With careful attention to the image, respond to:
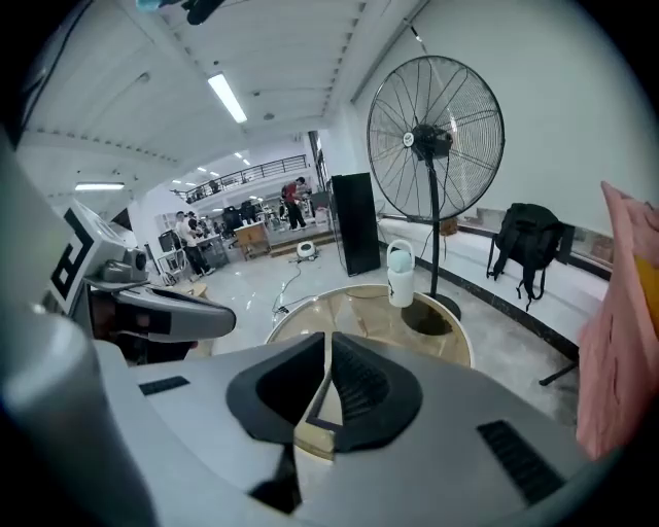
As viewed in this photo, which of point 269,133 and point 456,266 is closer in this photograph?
point 456,266

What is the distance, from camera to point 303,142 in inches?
143.88

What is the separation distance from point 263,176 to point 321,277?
3530 millimetres

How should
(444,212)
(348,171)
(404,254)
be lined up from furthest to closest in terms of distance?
(348,171) → (444,212) → (404,254)

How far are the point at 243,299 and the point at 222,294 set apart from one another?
56.4 centimetres

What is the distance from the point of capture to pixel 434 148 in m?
0.553

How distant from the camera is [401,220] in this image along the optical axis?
7.160ft

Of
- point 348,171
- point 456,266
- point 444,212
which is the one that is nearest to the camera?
point 444,212

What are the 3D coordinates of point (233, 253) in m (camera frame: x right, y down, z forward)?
(-2.575, -0.130, 3.736)

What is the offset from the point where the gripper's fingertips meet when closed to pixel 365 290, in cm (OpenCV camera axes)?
(15.7, 8.7, 55.3)

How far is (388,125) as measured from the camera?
66.4 cm

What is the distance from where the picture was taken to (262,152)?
11.511 feet

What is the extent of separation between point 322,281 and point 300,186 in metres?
3.027

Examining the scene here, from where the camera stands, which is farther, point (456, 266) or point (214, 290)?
point (214, 290)

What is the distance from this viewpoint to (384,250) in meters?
2.254

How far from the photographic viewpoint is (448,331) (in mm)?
380

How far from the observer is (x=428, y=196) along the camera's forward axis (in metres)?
0.694

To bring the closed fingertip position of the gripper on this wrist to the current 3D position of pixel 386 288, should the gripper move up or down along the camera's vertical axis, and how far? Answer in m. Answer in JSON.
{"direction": "down", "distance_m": 0.074}

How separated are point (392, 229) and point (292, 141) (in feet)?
12.035

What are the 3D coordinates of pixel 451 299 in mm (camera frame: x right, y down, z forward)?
(955, 319, 1029)

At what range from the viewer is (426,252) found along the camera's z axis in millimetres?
1454

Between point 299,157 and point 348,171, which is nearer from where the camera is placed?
point 348,171

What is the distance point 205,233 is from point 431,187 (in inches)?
174.25

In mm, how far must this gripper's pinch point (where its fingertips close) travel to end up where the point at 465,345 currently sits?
451

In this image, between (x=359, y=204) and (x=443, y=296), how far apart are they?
3.652ft

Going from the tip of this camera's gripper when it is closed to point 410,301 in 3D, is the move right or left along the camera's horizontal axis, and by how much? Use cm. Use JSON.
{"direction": "right", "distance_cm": 27.7}

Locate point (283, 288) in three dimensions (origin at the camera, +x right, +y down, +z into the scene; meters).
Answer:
(-0.573, 0.369, 1.843)
